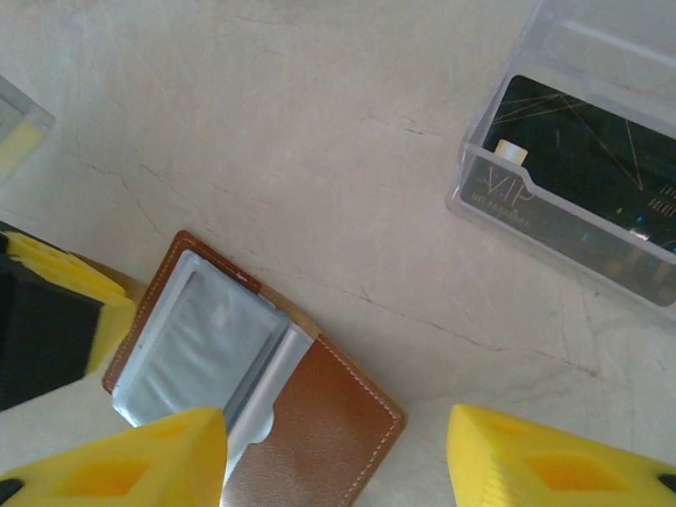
depth to point (x=563, y=402): 0.184 m
point (x=516, y=455) distance to camera: 0.069 m
point (x=29, y=164) camera depth: 0.292 m
sensor-to-point (x=189, y=292) distance: 0.226 m
point (x=460, y=99) camera distance: 0.204 m
point (x=384, y=443) depth: 0.180 m
camera range to point (x=454, y=373): 0.198 m
